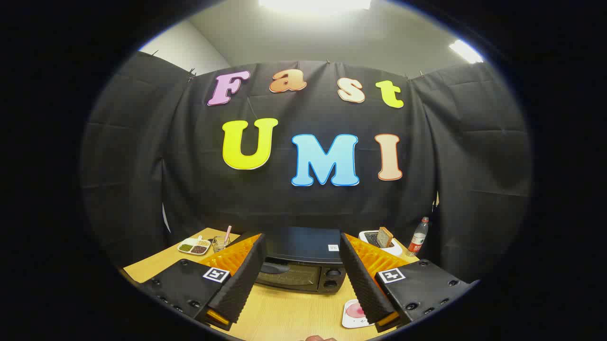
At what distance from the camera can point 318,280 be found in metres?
0.289

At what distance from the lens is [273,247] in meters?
0.362

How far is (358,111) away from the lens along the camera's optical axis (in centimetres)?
76.8

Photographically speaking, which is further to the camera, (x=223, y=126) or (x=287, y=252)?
(x=223, y=126)

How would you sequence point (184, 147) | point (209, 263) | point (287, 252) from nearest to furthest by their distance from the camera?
point (209, 263)
point (287, 252)
point (184, 147)

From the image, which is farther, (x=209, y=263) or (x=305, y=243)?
(x=305, y=243)

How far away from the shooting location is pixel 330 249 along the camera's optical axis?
1.217ft

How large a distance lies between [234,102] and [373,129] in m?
0.825

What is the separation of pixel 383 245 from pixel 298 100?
0.877m

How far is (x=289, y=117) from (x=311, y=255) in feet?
2.345

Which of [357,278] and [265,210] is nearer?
[357,278]

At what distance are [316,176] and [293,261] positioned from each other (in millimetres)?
499

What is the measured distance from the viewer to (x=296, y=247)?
1.236 ft

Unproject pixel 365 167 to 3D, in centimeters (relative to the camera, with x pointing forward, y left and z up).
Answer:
(75.4, -29.8, 3.5)

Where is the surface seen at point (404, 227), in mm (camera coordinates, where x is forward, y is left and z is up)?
(732, -588, -379)

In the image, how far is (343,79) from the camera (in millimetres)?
771

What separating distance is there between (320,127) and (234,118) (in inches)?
19.00

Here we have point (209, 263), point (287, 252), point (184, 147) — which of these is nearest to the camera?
point (209, 263)

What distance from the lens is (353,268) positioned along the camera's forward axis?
3.50 inches

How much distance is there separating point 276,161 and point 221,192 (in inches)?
13.98

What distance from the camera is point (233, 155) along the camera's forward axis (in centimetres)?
71.5

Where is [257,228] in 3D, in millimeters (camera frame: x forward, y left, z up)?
(714, 260, -329)

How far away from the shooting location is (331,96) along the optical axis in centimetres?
76.6
